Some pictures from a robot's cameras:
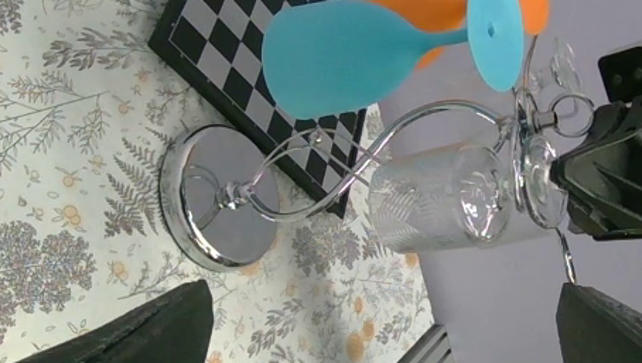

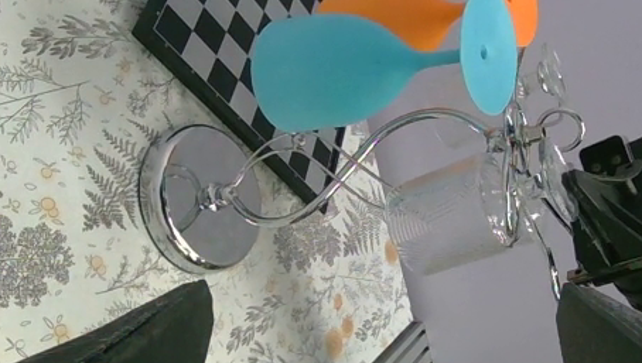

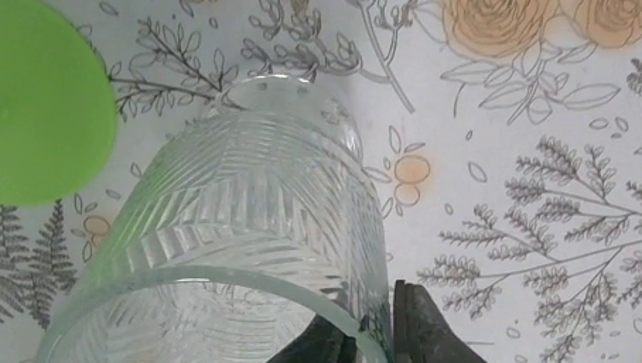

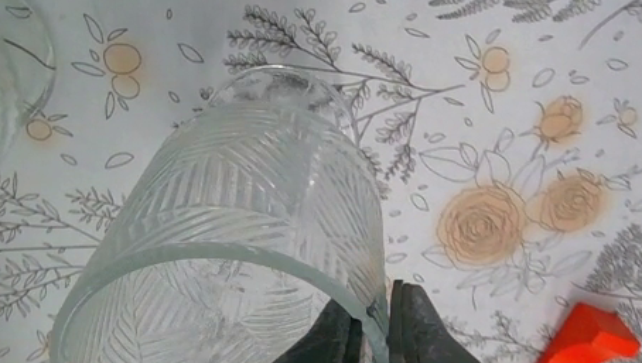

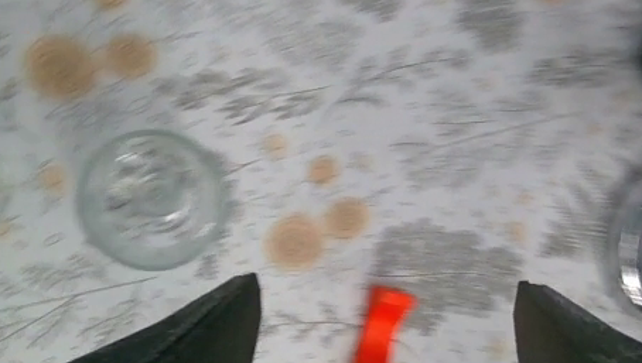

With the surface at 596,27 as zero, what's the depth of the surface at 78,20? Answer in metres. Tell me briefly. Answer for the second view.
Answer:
-0.235m, approximately.
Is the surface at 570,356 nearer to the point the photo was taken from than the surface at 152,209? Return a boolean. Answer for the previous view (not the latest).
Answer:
False
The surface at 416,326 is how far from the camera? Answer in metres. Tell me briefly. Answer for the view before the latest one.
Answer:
0.106m or so.
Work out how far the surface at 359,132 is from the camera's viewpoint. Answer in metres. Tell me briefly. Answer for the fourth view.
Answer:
Roughly 0.243m.
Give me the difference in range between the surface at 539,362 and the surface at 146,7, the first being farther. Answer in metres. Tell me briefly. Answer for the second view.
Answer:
Depth difference is 0.323m.
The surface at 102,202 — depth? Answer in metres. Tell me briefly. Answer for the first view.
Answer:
0.519m, roughly.
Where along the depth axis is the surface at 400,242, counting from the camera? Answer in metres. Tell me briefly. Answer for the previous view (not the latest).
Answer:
I'd say 0.261m.
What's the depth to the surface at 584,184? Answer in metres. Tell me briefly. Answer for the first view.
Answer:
About 0.372m from the camera.
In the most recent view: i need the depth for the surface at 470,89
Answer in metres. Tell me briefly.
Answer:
Maybe 0.459m.
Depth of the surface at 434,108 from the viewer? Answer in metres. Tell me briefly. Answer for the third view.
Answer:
Estimated at 0.211m.
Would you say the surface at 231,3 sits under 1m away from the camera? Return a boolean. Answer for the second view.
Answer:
True
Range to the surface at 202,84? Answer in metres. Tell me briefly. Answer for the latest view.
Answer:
It's about 0.413m away.
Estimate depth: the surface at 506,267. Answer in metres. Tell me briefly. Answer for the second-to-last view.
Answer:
0.267m.
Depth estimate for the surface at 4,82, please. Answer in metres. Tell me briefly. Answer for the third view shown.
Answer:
It's about 0.210m away.
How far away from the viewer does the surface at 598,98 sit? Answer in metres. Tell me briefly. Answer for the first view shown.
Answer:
Close to 0.790m.
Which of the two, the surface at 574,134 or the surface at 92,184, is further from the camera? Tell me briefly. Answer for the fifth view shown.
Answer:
The surface at 574,134, I'd say.
